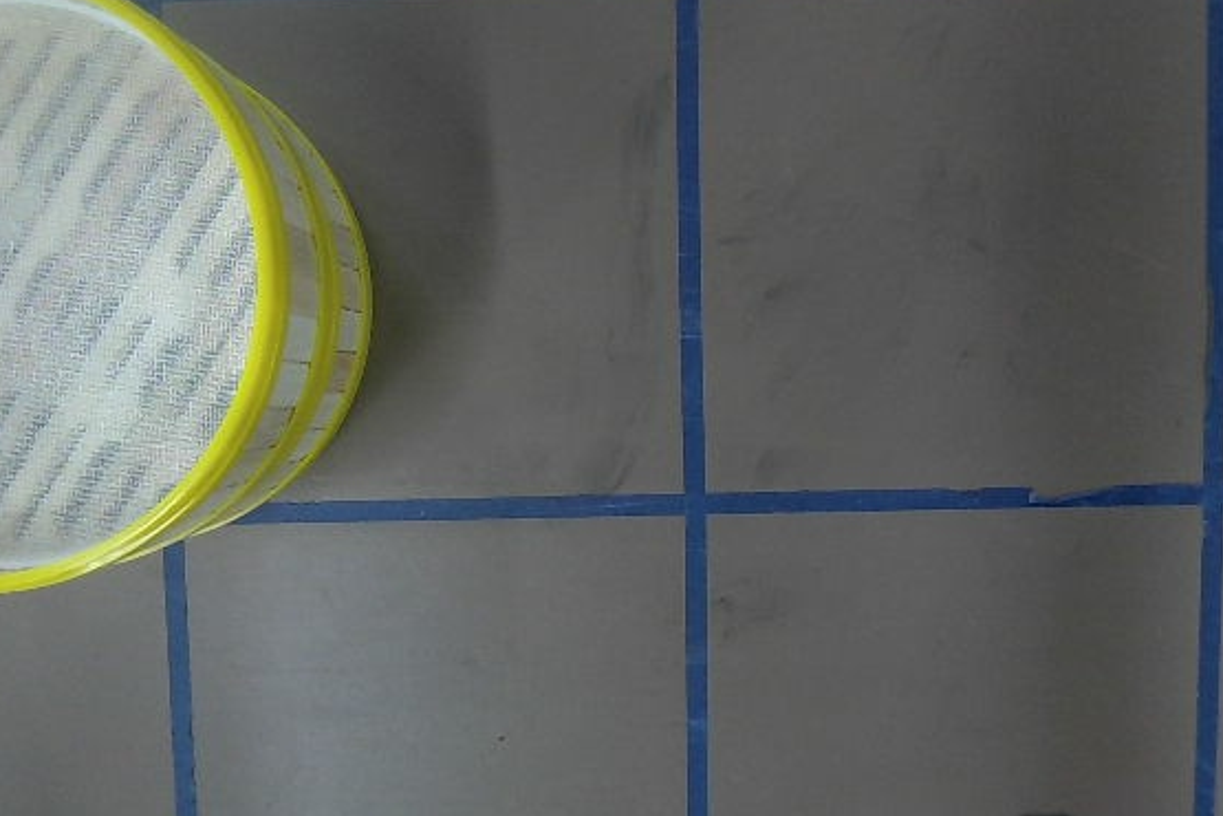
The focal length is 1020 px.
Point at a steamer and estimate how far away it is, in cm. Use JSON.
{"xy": [327, 314], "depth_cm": 39.8}
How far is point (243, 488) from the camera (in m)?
0.386
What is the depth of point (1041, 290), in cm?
45.7
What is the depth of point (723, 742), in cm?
47.5
